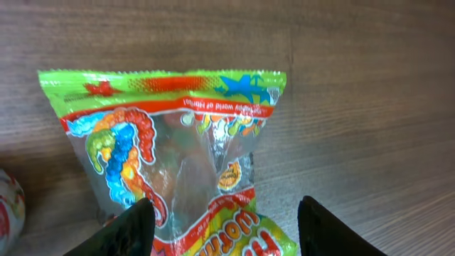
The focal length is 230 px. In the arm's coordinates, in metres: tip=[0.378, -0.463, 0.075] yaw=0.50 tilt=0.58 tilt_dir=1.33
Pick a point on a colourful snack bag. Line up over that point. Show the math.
Colourful snack bag: pixel (163, 127)
Spot straight below the gripper: (195, 182)
Gap right in the image: about -0.018 m
Gap up in the image: about 0.033 m
Image right, in the arm's axes = (cos(yaw), sin(yaw)) = (cos(0.50), sin(0.50)) = (0.878, 0.479)
Image up, in the arm's axes = (-sin(yaw), cos(yaw)) = (-0.479, 0.878)
Move = gap right * image right + gap up * image up = -0.018 * (0.878, 0.479) + 0.033 * (-0.479, 0.878) = (-0.032, 0.020) m
Target = tip + move = (0.378, -0.463) + (-0.032, 0.020) = (0.346, -0.443) m
Distance to move = sqrt((-0.032)^2 + 0.020^2) = 0.038 m
Lined up before the move (within 0.02 m)? 0.038 >= 0.02, so no
